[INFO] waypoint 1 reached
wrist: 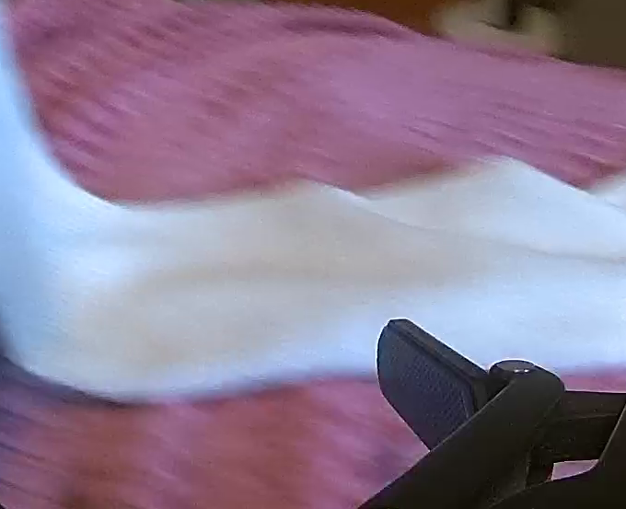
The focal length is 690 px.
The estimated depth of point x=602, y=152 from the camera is 30.9cm.
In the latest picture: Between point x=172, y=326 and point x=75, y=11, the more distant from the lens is point x=75, y=11.
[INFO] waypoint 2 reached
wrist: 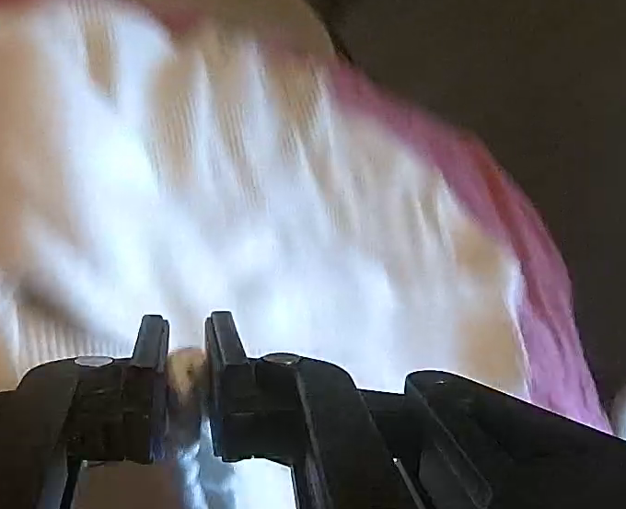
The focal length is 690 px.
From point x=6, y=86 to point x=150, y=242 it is 9.1cm.
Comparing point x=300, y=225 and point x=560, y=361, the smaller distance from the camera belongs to point x=300, y=225.
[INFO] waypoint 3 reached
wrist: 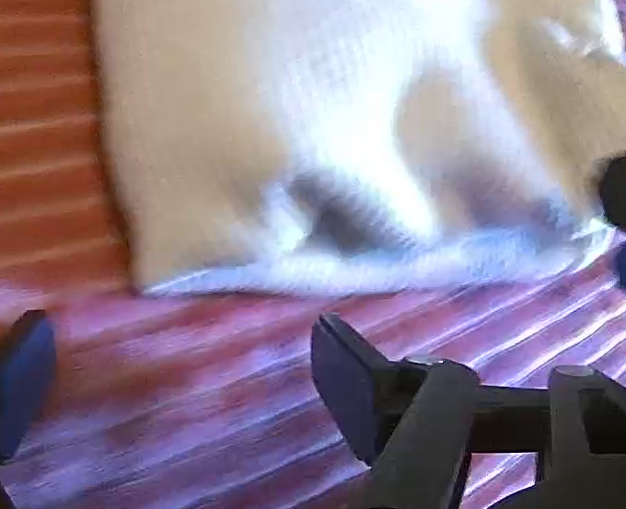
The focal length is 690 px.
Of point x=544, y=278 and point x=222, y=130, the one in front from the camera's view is point x=222, y=130.
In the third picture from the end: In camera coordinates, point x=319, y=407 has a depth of 22.2cm.
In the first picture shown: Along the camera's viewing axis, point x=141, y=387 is 22.0cm out.
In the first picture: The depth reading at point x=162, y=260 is 24.8cm.
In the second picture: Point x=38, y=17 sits 29.8cm from the camera.
